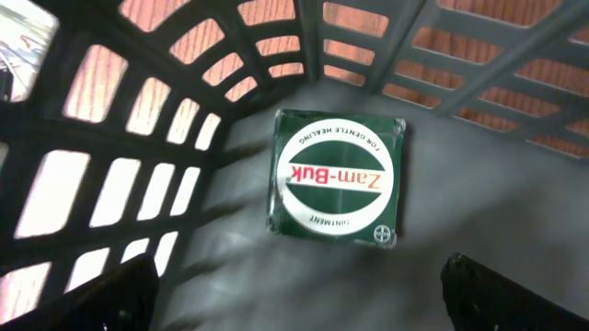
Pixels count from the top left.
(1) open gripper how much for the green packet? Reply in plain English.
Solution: 64 millimeters or so.
